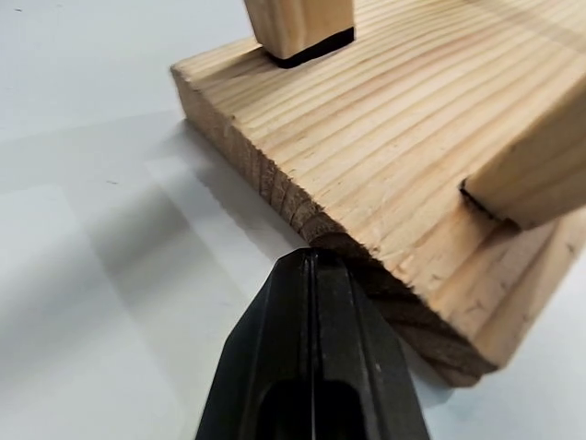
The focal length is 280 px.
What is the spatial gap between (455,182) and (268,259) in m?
0.071

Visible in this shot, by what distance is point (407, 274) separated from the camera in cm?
7.5

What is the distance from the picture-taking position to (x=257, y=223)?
0.114 m

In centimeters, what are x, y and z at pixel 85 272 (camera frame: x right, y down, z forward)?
(-7.2, 1.8, 9.8)

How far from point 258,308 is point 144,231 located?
0.067m

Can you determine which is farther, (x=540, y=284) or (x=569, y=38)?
(x=569, y=38)

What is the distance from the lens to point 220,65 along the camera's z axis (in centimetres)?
13.4

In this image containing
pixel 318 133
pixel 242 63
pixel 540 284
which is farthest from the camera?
pixel 242 63

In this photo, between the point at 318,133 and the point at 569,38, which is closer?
the point at 318,133

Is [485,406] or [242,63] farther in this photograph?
[242,63]

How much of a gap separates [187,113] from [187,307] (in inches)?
3.83

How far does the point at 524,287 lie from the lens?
7.5cm

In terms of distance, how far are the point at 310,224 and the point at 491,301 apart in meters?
0.058

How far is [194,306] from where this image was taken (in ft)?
0.305

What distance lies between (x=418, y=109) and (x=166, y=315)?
12.2cm

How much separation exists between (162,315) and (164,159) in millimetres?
73

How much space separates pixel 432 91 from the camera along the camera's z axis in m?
0.123

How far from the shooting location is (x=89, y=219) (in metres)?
0.111

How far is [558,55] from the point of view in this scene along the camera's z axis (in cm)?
14.7

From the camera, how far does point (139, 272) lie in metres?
0.099

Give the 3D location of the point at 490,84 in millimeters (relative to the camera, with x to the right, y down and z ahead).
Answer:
(89, -61, 128)

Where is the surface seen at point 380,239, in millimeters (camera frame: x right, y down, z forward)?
(26, 6, 81)

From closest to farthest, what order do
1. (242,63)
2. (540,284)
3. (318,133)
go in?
(540,284), (318,133), (242,63)
